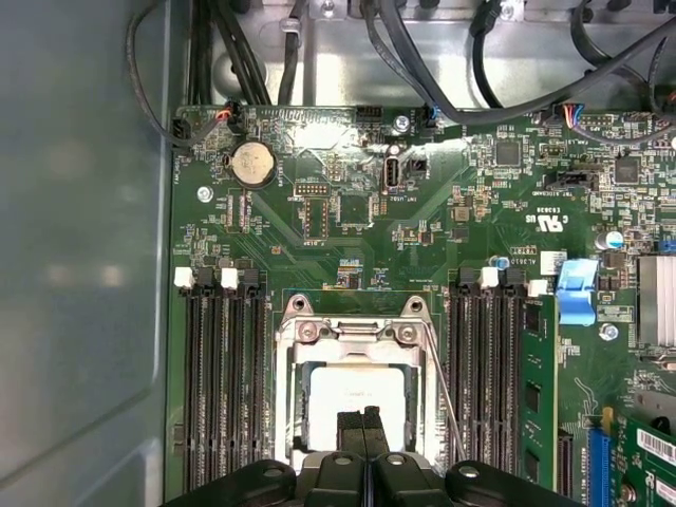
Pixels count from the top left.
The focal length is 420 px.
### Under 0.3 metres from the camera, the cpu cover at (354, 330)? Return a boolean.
true

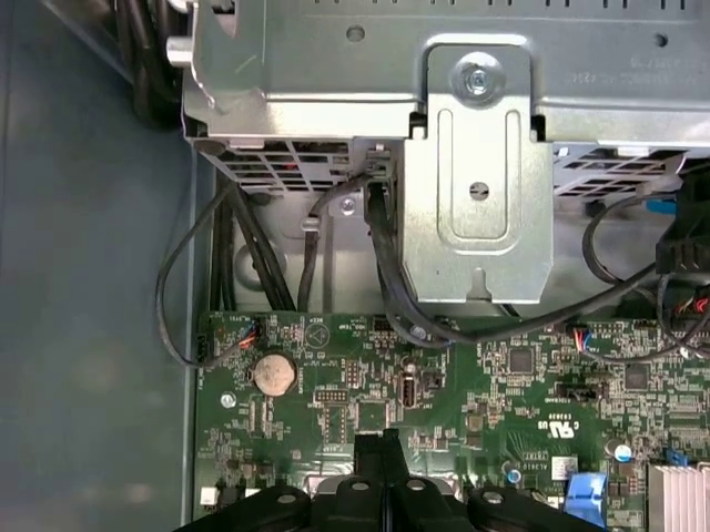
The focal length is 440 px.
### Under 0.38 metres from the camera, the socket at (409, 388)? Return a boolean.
true

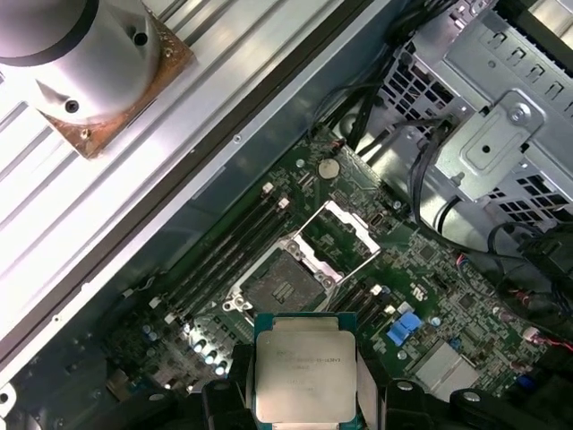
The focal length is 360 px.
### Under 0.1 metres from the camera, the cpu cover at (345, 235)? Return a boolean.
false

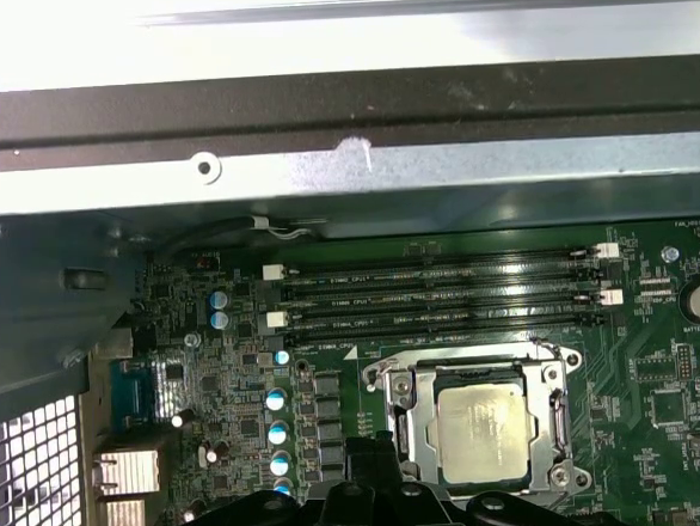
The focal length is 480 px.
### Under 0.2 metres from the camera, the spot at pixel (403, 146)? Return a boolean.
true

